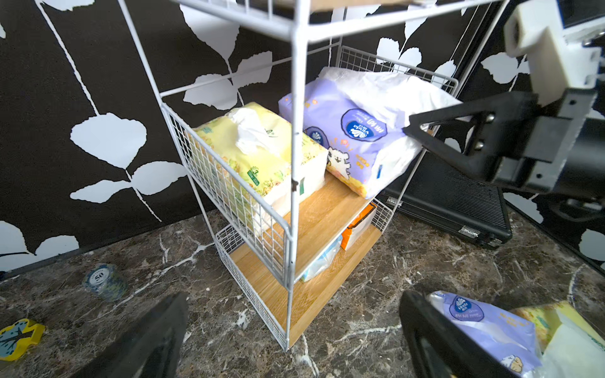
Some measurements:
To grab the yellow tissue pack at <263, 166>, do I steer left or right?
left
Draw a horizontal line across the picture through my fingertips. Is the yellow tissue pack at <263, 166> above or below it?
above
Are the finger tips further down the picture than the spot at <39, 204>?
yes
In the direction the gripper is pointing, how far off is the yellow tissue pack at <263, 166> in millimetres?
108
